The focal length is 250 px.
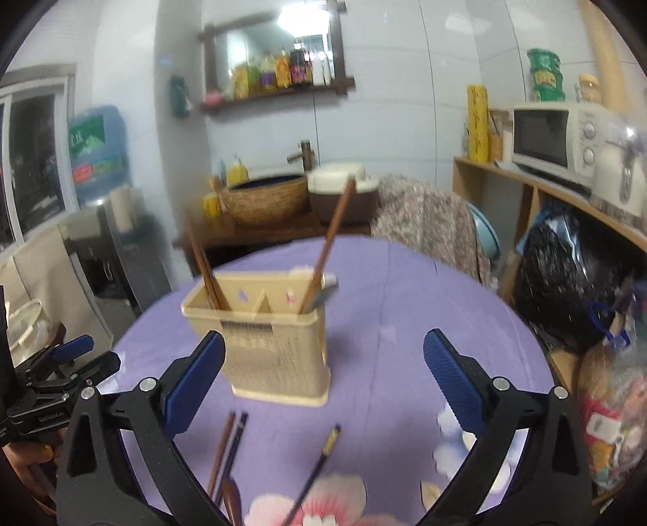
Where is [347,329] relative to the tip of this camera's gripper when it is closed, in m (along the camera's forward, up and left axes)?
(0.262, -0.074, -0.037)

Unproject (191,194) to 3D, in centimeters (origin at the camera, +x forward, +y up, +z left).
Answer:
(102.1, 31.1, 62.3)

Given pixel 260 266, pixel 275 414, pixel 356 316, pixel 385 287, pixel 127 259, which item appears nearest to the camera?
pixel 275 414

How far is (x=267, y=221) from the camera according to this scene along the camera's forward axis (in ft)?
2.88

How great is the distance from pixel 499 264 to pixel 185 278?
1488 mm

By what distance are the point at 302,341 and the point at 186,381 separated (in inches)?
5.80

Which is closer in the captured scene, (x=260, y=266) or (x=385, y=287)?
(x=385, y=287)

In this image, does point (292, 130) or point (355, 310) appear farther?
point (292, 130)

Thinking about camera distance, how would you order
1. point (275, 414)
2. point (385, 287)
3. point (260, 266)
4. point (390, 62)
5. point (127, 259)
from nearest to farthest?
point (275, 414) → point (385, 287) → point (260, 266) → point (127, 259) → point (390, 62)

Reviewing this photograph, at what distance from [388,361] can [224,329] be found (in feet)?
0.75

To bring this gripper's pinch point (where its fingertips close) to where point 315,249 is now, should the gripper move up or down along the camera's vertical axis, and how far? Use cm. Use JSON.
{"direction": "up", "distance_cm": 6.6}

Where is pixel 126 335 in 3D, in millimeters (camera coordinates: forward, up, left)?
(386, -158, 420)

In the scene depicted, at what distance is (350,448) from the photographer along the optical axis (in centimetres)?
21.8

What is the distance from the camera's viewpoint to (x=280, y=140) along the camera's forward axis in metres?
1.11

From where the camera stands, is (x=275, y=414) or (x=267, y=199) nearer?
(x=275, y=414)

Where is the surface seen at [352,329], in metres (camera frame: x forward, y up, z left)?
(0.390, -0.111, -0.045)

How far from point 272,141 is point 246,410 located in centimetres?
116.0

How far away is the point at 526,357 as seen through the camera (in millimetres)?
267

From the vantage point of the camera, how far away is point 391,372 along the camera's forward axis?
309mm

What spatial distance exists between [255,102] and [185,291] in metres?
0.99

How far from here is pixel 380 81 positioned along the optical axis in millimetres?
934

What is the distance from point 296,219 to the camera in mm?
910

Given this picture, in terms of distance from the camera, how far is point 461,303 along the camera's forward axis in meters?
0.41

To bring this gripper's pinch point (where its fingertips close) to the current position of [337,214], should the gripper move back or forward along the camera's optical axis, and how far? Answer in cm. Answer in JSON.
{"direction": "forward", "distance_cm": 10.5}

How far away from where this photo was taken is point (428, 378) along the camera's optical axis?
287mm

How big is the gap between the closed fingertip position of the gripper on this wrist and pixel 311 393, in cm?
18.3

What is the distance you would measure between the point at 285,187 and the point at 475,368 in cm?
83.0
